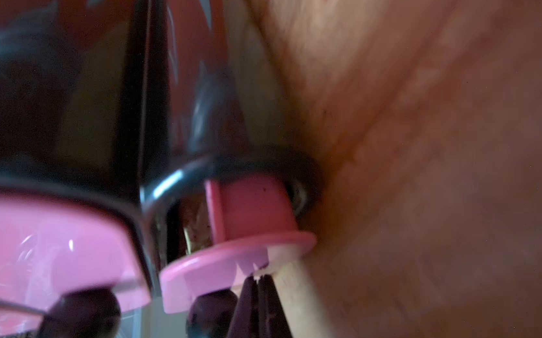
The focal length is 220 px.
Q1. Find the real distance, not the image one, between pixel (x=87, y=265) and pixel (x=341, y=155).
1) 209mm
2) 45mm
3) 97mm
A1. 3

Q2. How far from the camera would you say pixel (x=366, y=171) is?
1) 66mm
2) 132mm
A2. 1

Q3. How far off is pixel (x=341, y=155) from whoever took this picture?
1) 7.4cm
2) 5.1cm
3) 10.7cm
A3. 1

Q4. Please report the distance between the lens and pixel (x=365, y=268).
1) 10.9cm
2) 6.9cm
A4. 2

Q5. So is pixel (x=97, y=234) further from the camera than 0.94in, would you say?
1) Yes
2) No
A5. 1

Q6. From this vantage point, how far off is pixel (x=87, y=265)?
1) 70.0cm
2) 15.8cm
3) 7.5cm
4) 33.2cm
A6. 3

